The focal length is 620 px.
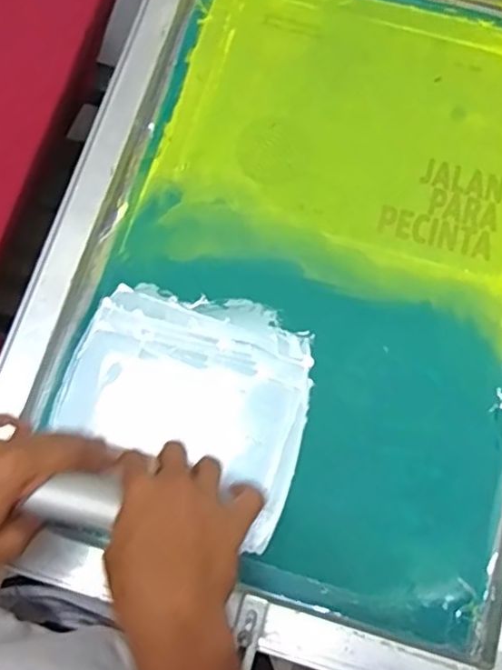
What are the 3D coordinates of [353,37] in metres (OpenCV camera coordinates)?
(0.100, -0.292, 0.626)

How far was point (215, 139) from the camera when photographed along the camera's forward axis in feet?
1.95

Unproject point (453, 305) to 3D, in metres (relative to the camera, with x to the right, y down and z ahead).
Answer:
(0.177, -0.026, 0.551)

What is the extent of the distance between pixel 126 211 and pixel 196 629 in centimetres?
38.1

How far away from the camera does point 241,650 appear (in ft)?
1.48

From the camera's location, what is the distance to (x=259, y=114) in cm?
60.3

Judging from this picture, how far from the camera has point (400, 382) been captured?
20.94 inches

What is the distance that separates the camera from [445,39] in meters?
0.63

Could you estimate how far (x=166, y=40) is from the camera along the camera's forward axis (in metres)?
0.61

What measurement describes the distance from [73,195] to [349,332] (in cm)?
27.2

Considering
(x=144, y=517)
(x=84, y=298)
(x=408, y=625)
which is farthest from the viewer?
(x=84, y=298)

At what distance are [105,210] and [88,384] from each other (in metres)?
0.16

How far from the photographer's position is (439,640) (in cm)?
47.5

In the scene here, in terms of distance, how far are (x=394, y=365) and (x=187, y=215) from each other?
0.23 meters

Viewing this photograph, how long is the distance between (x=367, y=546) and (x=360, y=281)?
225 millimetres

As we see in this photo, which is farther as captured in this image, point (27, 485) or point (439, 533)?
point (439, 533)

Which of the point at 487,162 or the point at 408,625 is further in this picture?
the point at 487,162

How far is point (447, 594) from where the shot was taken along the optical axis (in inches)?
19.09

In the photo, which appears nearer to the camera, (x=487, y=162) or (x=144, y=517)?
(x=144, y=517)

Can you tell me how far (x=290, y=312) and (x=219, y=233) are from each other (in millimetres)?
99

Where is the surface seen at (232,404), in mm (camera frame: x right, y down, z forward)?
(-16, 59, 526)

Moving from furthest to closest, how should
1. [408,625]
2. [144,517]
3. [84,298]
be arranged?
[84,298]
[408,625]
[144,517]

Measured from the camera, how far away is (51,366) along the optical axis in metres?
0.51
